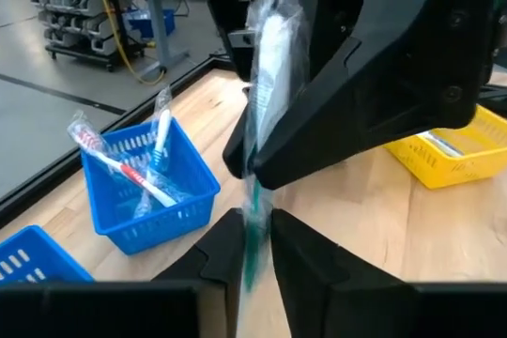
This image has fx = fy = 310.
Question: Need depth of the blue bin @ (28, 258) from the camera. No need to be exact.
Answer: About 258 millimetres.

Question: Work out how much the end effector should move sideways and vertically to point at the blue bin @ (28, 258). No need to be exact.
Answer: Left 184 millimetres, down 103 millimetres.

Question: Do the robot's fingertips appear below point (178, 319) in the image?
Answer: No.

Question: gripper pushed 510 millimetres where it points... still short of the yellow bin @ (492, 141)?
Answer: No.

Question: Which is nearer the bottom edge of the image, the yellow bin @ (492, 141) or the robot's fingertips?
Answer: The robot's fingertips.

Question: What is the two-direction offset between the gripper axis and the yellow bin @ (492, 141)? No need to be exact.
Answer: Right 297 millimetres, down 31 millimetres.

